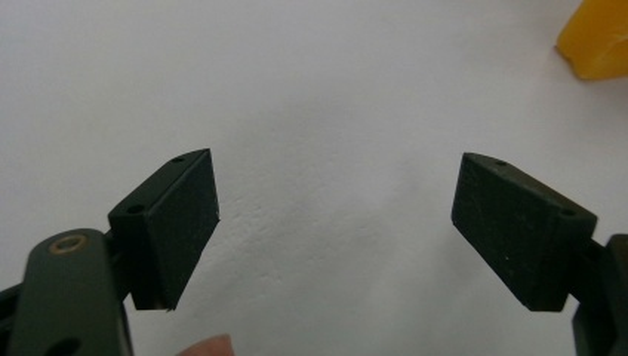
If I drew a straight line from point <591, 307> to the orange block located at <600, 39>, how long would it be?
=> Somewhere around 13.2 centimetres.
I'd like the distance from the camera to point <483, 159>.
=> I'd estimate 9.5 centimetres.
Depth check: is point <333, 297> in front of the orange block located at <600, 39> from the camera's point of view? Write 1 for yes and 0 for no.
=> 1
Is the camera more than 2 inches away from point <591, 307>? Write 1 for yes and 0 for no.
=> 1
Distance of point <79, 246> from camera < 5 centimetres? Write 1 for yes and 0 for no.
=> 0
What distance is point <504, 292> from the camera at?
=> Point <504, 292> sits about 11.4 centimetres away.
